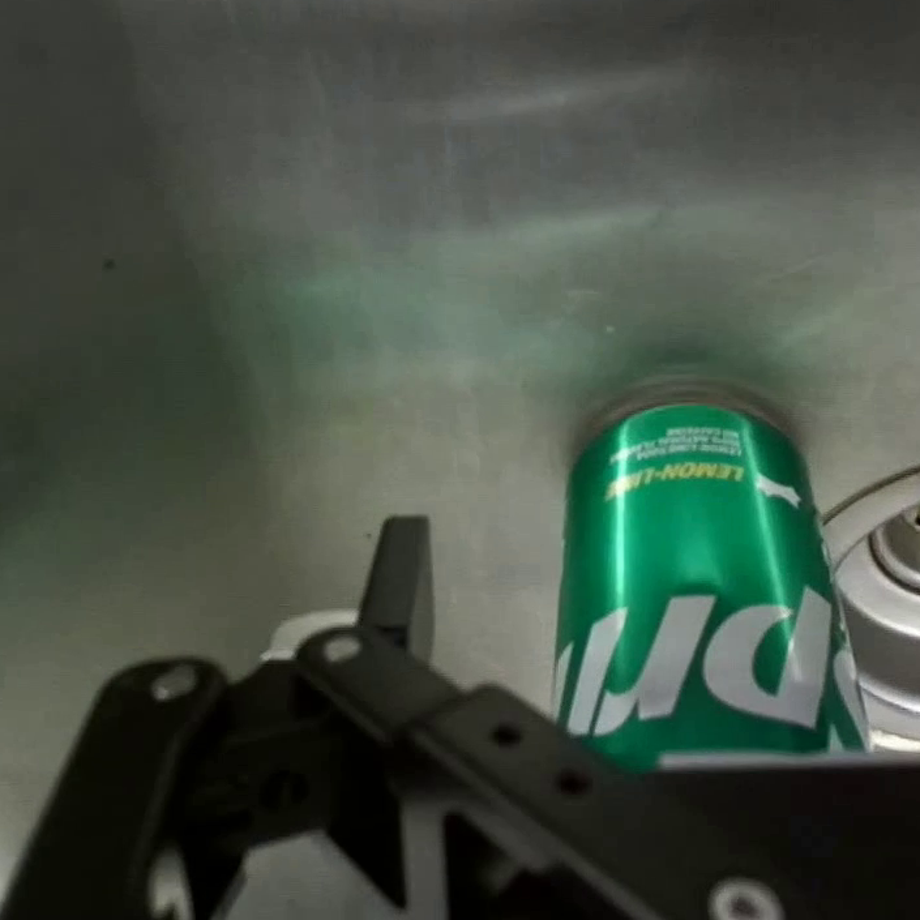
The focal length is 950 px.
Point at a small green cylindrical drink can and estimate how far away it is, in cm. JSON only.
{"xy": [704, 654], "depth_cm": 16.0}
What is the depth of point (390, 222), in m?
0.190
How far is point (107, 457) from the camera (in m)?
0.149
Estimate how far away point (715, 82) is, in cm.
16.9
